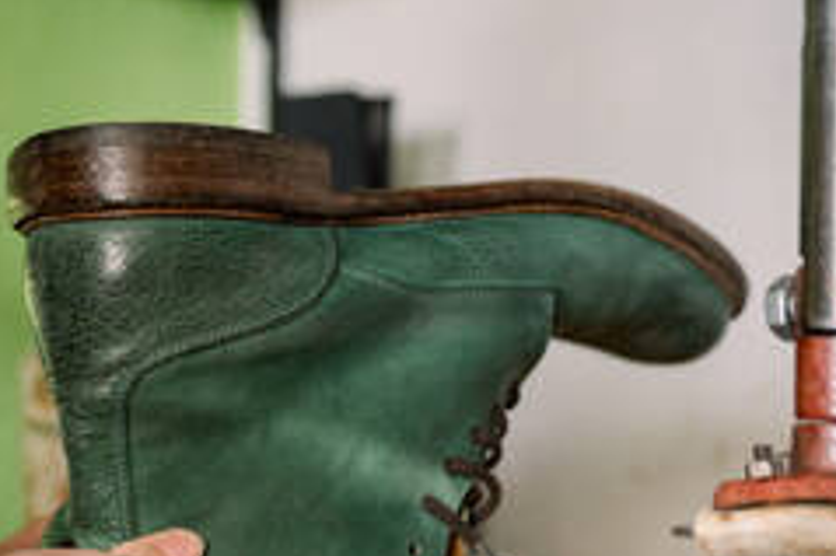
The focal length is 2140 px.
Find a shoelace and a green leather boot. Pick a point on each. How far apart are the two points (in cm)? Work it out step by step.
Shoelace: at (477, 480), depth ≈ 90.6 cm
Green leather boot: at (323, 344), depth ≈ 86.4 cm
Offset across the image ≈ 8.5 cm
Depth offset = 90.6 - 86.4 = 4.2 cm
Total distance = √(offset across the image² + depth offset²) = √(8.5² + 4.2²) = 9.5 cm
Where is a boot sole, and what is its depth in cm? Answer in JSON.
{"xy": [295, 187], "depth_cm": 84.9}
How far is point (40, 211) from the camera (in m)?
0.836
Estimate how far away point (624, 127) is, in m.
1.368
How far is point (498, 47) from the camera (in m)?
1.469
